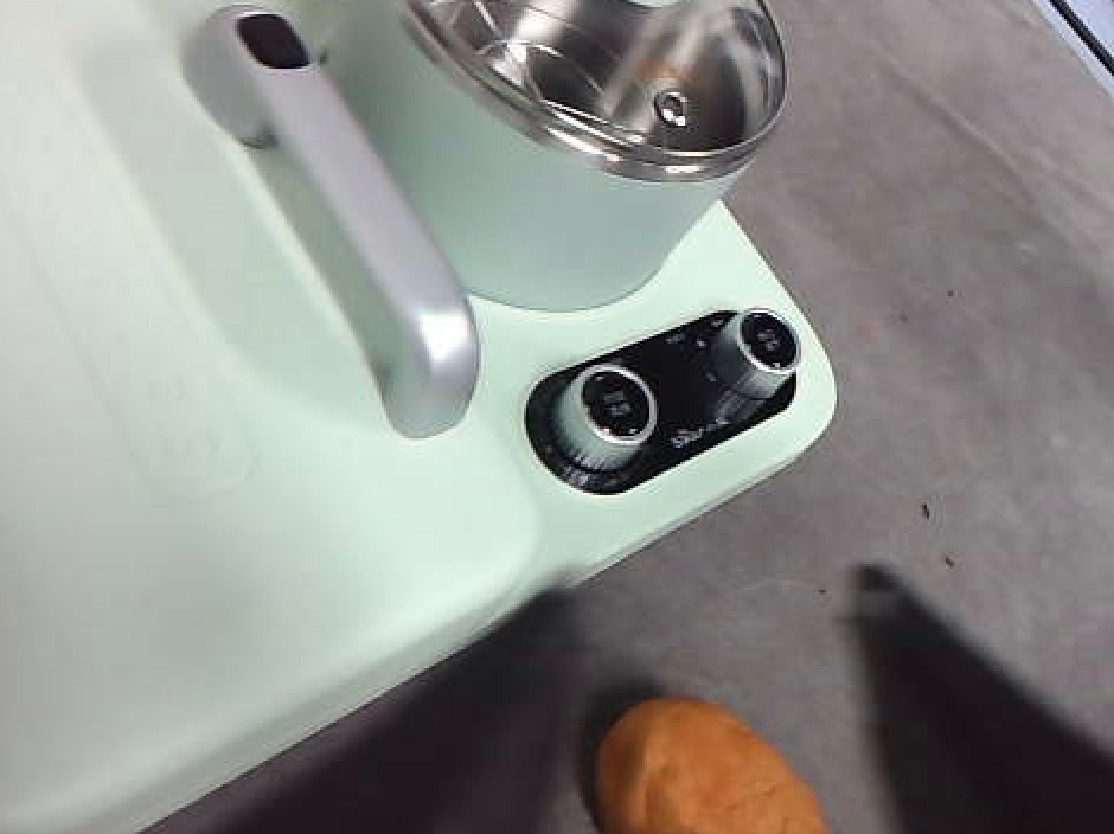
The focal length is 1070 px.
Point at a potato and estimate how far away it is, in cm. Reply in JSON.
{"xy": [716, 809], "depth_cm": 34.5}
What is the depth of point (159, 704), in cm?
24.9
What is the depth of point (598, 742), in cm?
38.9
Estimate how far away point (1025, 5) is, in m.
0.94
